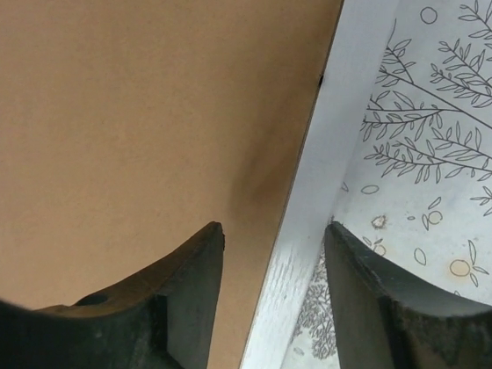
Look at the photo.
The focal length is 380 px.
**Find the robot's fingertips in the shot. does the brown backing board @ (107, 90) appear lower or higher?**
In the shot, the brown backing board @ (107, 90) appears higher than the robot's fingertips.

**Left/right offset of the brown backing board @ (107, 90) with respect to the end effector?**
It's 7 centimetres to the left.

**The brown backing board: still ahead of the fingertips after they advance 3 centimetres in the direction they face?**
yep

